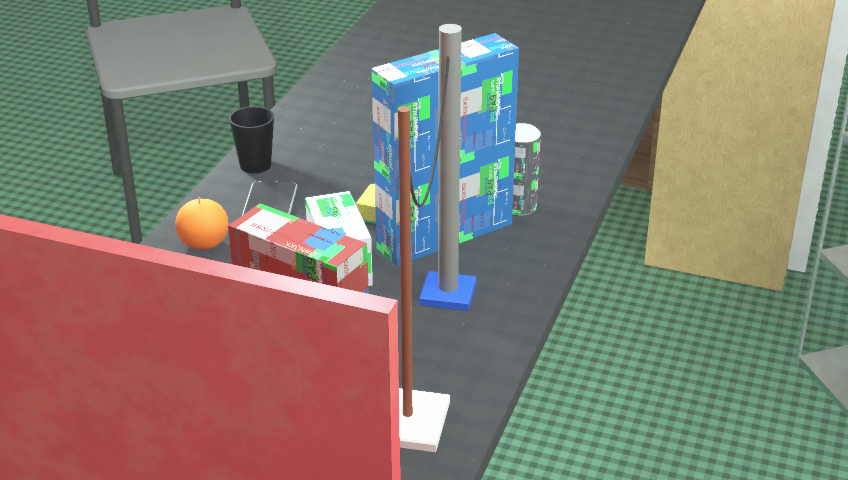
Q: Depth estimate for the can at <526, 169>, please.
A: 195 centimeters
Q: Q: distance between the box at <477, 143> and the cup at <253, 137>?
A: 39 centimeters
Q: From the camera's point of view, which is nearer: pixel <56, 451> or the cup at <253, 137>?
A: pixel <56, 451>
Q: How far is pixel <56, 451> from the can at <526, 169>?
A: 87 centimeters
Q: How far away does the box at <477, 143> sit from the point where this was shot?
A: 186 centimeters
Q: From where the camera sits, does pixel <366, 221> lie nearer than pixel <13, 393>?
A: no
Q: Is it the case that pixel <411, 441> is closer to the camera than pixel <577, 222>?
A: yes
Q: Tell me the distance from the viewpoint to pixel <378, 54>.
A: 246 centimeters
